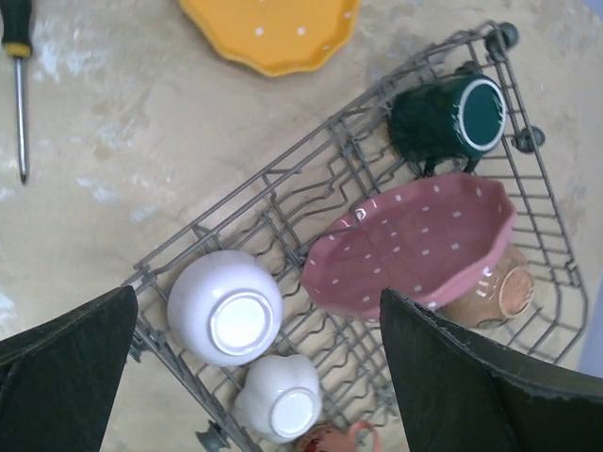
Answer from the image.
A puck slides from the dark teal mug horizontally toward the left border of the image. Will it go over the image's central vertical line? yes
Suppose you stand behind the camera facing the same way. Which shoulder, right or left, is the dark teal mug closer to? right
